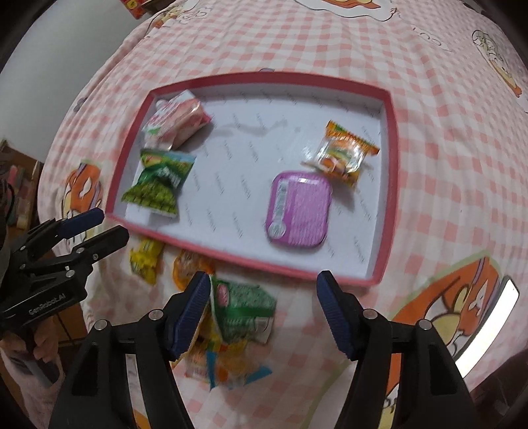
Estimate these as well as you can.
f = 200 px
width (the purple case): 1.8 inches
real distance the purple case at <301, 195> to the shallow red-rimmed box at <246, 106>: 4.7 inches
